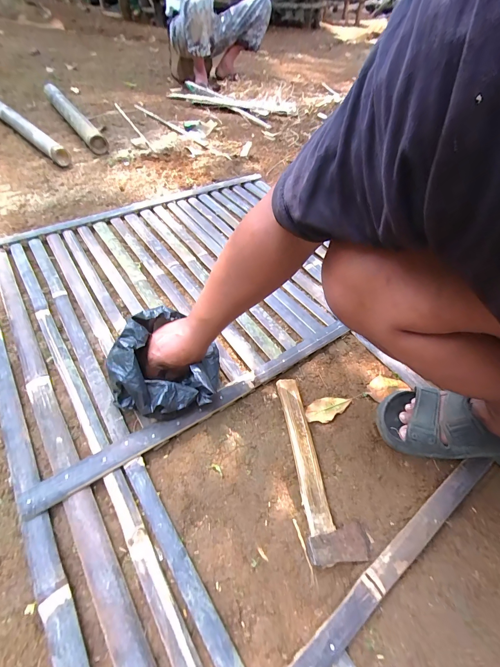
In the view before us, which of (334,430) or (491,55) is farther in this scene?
(334,430)

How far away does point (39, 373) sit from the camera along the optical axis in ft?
1.698

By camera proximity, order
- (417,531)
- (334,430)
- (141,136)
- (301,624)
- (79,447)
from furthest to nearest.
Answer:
(141,136) → (334,430) → (79,447) → (417,531) → (301,624)

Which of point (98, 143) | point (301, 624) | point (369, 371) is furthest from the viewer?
point (98, 143)

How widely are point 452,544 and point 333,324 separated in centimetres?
40.3

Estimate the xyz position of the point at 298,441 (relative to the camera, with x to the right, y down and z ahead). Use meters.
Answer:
(0.078, 0.175, 0.478)

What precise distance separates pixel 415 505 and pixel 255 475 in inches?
9.68

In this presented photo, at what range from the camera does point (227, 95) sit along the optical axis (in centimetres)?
171.3

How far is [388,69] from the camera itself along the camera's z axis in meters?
0.161

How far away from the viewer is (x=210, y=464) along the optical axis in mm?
460

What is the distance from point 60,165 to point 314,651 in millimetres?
1405

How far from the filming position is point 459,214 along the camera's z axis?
0.158m

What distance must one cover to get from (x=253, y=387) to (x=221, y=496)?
0.180 metres

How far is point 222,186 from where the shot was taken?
1.009 m

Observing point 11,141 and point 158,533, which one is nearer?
point 158,533

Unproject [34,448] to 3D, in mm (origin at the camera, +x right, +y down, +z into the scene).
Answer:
(-329, 176, 451)

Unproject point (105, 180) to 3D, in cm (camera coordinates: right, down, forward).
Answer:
(-50.5, -53.7, 103.5)

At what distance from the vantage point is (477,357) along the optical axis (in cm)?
29.2

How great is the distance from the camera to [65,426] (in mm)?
471

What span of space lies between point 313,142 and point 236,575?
19.71 inches

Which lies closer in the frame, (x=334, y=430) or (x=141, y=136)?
(x=334, y=430)

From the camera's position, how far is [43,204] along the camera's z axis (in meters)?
0.902

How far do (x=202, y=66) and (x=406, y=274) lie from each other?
2090 millimetres
